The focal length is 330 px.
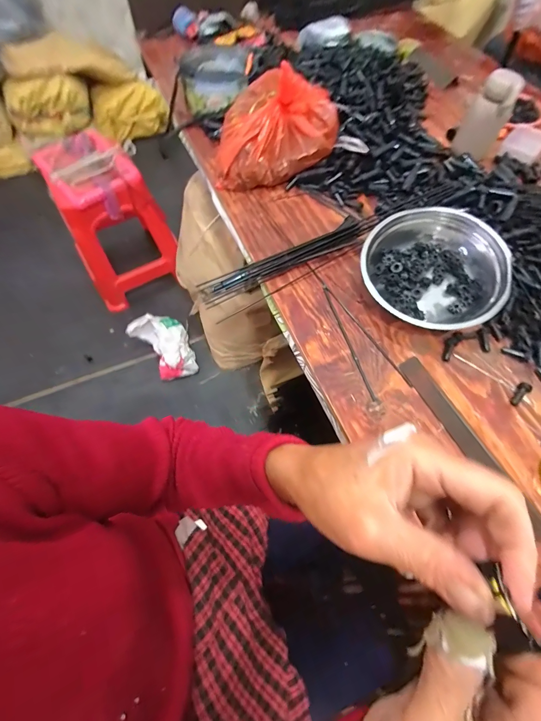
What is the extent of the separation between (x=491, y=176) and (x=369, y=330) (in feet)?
1.555

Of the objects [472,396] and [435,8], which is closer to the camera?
[472,396]

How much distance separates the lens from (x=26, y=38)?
1616 mm

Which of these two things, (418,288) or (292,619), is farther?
(292,619)

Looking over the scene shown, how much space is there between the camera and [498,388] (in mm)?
498

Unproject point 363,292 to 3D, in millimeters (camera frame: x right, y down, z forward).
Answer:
(162, -119, 574)

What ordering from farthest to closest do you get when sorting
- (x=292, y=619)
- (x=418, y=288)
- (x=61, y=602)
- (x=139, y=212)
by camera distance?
(x=139, y=212), (x=292, y=619), (x=418, y=288), (x=61, y=602)

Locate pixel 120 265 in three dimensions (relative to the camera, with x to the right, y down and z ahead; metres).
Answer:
(-0.818, -0.519, 1.790)

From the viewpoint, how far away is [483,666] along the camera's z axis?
0.492 ft

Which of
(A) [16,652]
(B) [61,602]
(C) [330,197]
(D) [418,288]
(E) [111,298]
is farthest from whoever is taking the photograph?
(E) [111,298]

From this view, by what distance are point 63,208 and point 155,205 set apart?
0.288 meters

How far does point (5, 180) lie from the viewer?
6.069ft

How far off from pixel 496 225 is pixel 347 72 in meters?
0.548

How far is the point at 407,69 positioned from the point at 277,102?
1.558 feet

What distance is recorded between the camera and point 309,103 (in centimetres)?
66.1

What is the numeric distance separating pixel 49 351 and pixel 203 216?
873 mm

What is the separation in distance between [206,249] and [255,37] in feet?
2.022

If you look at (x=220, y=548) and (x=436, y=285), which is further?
(x=436, y=285)

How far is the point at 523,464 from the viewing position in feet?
1.467

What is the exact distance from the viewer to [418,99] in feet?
2.693

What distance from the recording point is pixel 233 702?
399 millimetres

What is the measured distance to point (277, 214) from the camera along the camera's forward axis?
0.668 m

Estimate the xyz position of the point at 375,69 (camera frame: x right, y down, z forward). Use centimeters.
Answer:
(25.9, -71.7, 81.1)
